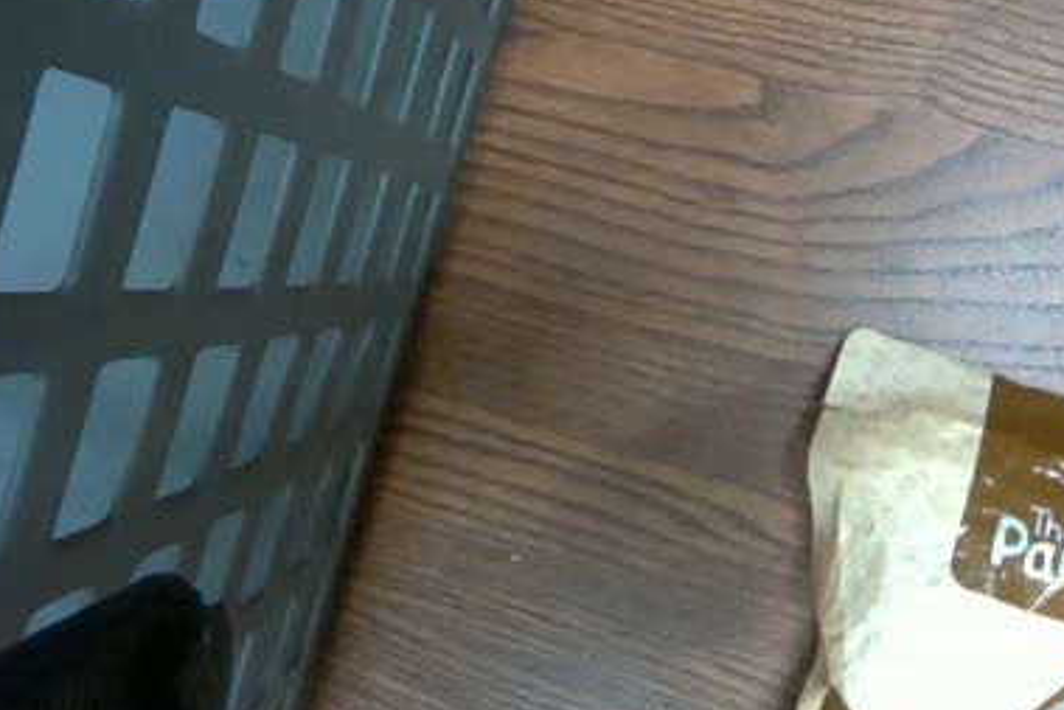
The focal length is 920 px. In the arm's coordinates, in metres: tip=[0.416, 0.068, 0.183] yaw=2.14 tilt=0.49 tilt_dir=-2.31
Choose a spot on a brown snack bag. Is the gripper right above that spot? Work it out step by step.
Brown snack bag: at (1017, 503)
Going straight down, the gripper lands at: (730, 430)
Offset right in the picture ≈ 0.078 m
Offset up in the picture ≈ -0.014 m
Picture right, in the arm's axes = (cos(yaw), sin(yaw)) = (cos(2.14), sin(2.14)) = (-0.539, 0.842)
Picture up, in the arm's axes = (-sin(yaw), cos(yaw)) = (-0.842, -0.539)
Move = offset right · picture right + offset up · picture up = 0.078 · (-0.539, 0.842) + (-0.014) · (-0.842, -0.539) = (-0.030, 0.073) m
Target = tip + move = (0.416, 0.068) + (-0.030, 0.073) = (0.386, 0.141) m
Distance to move = √((-0.030)² + 0.073²) = 0.079 m
Lined up (within 0.02 m)? 0.079 ≥ 0.02, so no
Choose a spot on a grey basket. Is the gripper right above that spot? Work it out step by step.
Grey basket: at (124, 23)
Going straight down, the gripper lands at: (730, 430)
Offset right in the picture ≈ -0.065 m
Offset up in the picture ≈ 0.069 m
Picture right, in the arm's axes = (cos(yaw), sin(yaw)) = (cos(2.14), sin(2.14)) = (-0.539, 0.842)
Picture up, in the arm's axes = (-sin(yaw), cos(yaw)) = (-0.842, -0.539)
Move = offset right · picture right + offset up · picture up = -0.065 · (-0.539, 0.842) + 0.069 · (-0.842, -0.539) = (-0.023, -0.092) m
Target = tip + move = (0.416, 0.068) + (-0.023, -0.092) = (0.393, -0.024) m
Distance to move = √((-0.023)² + (-0.092)²) = 0.095 m
Lined up (within 0.02 m)? 0.095 ≥ 0.02, so no
